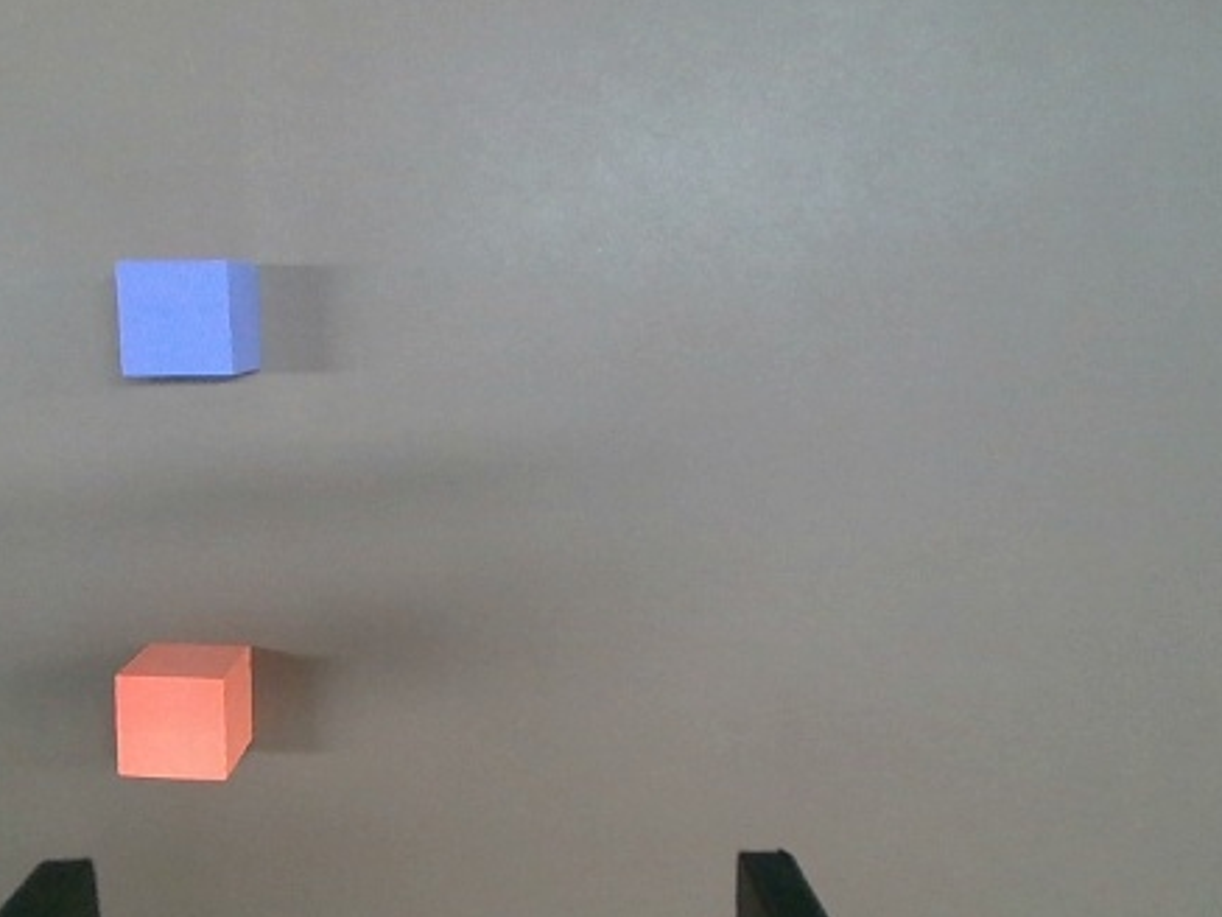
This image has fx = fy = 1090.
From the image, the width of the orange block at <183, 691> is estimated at 7.5 centimetres.
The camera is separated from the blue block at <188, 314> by 56.5 centimetres.
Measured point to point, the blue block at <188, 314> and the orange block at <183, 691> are 20.9 centimetres apart.
